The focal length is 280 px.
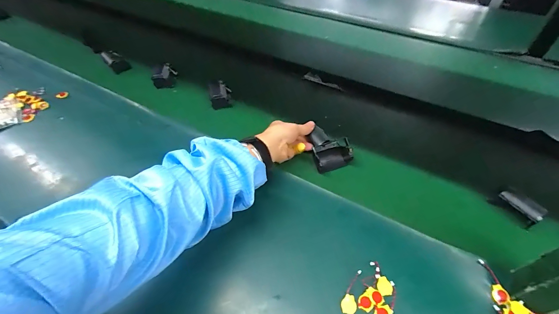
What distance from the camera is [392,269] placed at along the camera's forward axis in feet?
1.349

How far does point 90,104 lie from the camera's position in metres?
0.723

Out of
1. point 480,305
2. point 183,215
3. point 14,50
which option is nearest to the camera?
point 183,215

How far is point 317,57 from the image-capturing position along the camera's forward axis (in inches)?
34.60

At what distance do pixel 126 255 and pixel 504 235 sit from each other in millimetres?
561

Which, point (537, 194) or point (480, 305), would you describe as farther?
point (537, 194)

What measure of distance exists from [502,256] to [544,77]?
57.3 centimetres

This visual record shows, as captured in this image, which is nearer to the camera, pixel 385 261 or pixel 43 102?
pixel 385 261

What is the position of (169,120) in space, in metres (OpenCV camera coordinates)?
(-0.254, -0.086, 0.648)

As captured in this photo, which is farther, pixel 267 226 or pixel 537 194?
pixel 537 194

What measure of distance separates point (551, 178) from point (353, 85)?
0.446 m

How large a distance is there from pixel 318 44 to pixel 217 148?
0.597 m

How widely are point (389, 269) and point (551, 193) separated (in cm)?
42.3

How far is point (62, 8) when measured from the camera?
4.350ft

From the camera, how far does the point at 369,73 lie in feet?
2.974

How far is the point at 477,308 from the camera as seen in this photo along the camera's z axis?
37.6cm

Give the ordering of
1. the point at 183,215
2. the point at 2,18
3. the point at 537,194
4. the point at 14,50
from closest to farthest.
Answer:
the point at 183,215, the point at 537,194, the point at 14,50, the point at 2,18

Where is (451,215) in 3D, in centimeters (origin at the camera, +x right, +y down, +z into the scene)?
(30.6, 10.5, 49.8)

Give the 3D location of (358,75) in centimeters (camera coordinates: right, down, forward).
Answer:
(26.0, -26.8, 91.4)

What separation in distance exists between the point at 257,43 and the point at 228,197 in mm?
650

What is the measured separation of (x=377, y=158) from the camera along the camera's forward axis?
54.4 centimetres

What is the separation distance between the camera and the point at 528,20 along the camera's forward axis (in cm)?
96.3

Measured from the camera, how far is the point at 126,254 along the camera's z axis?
0.275 m
